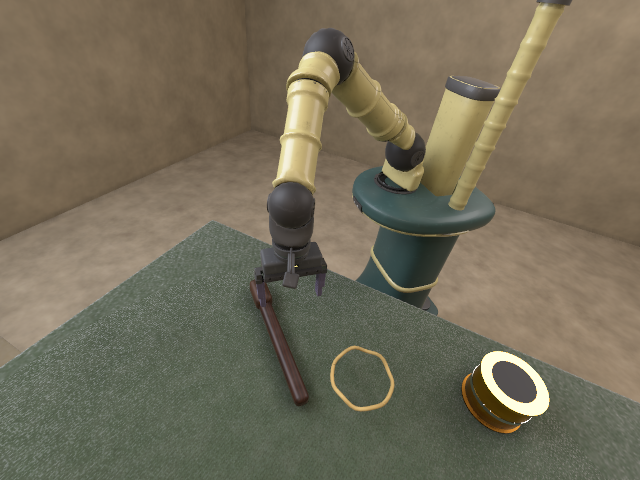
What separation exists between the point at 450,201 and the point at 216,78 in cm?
298.6

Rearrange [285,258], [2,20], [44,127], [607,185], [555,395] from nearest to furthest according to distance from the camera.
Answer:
[285,258], [555,395], [2,20], [44,127], [607,185]

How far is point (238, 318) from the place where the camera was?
80.0 cm

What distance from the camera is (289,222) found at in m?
0.458

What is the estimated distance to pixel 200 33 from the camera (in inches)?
103.56

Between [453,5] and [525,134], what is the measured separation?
47.06 inches

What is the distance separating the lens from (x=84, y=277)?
1.731m

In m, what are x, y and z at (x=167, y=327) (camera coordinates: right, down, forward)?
(-0.397, 0.228, 0.758)

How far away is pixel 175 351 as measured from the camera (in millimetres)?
712

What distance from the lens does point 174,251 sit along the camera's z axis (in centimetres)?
97.0

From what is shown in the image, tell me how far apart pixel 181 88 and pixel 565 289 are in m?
3.518

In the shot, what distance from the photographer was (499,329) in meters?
1.744

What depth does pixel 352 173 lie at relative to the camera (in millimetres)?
3106

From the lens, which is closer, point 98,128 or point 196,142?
point 98,128

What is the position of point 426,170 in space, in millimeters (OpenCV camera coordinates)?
(346, -226, 947)

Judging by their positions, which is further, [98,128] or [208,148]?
[208,148]

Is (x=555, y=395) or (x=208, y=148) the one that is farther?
(x=208, y=148)

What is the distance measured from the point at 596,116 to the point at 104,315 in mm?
3284

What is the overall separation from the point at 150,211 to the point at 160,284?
168.4cm

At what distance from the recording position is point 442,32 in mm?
2383

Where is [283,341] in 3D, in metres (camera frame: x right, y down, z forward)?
(-0.091, 0.252, 0.724)

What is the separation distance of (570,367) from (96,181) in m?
3.402

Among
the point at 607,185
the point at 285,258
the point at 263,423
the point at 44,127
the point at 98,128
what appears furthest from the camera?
the point at 607,185
